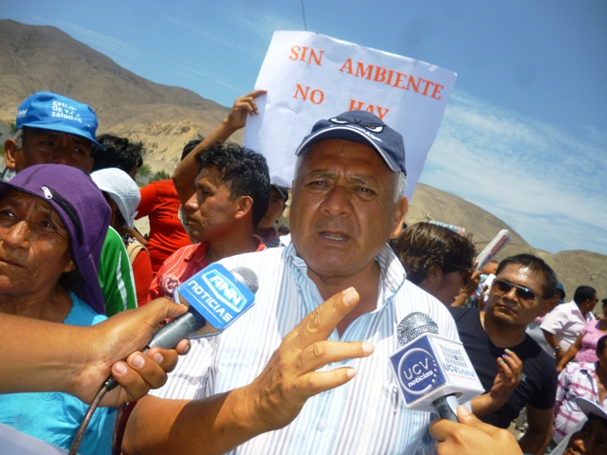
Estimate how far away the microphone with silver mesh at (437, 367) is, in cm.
59.4
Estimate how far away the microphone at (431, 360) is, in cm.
59.4
